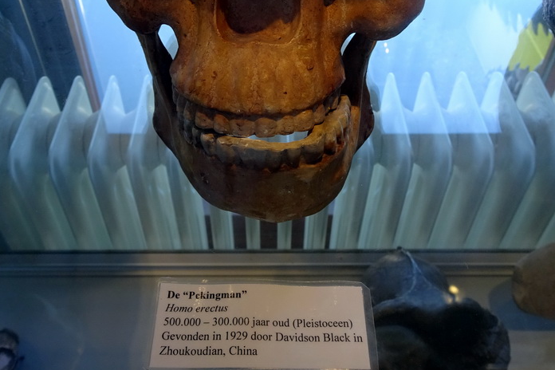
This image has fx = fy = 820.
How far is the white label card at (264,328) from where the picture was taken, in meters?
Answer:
Maybe 0.376 meters.
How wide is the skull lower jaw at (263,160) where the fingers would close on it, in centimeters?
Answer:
About 8.6 centimeters.
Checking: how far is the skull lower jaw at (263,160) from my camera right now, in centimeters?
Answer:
It's roughly 32.8 centimeters from the lens.
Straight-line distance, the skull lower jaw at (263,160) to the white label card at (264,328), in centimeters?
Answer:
9.4 centimeters or so.
